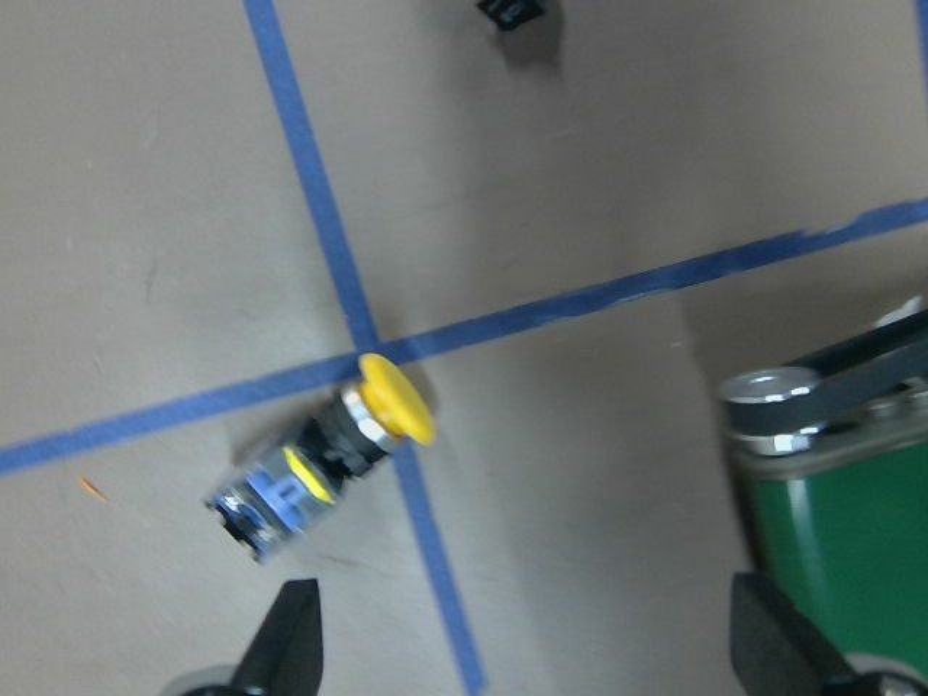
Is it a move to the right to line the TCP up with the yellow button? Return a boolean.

False

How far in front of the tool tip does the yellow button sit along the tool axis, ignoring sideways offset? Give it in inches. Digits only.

2.8

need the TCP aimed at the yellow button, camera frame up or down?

up

